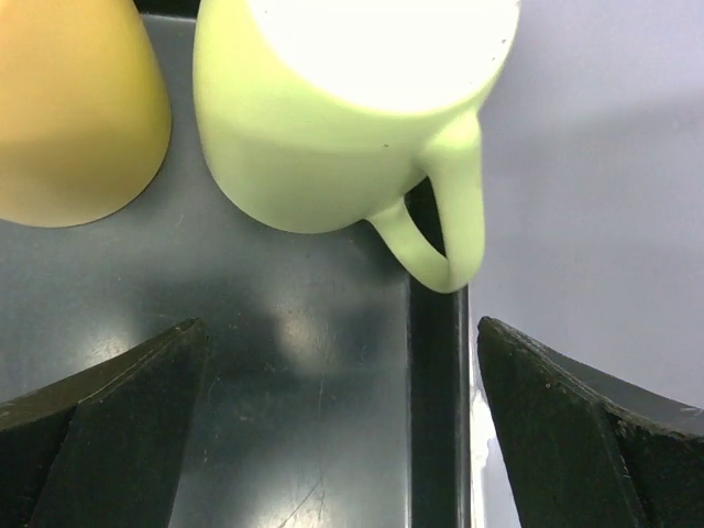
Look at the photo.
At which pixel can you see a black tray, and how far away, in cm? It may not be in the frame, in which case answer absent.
(288,418), 19 centimetres
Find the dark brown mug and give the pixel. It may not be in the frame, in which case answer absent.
absent
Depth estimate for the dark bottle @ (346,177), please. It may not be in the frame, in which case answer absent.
absent
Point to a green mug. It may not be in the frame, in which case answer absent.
(343,122)
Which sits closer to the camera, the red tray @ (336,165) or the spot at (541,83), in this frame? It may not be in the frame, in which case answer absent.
absent
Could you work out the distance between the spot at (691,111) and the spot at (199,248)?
25 centimetres.
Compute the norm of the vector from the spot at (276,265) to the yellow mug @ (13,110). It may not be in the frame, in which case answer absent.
11 centimetres.
